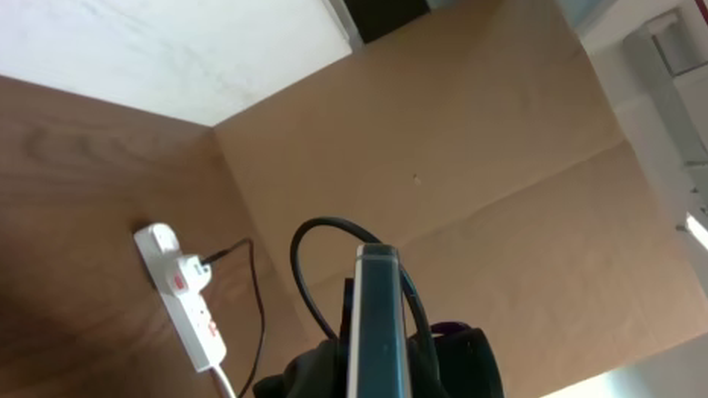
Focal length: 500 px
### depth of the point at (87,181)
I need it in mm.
628

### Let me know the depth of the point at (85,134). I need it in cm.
66.8

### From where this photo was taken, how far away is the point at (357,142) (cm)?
103.9

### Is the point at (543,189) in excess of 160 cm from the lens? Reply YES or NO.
NO.

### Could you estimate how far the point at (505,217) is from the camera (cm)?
98.7

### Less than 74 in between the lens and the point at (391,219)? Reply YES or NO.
YES.

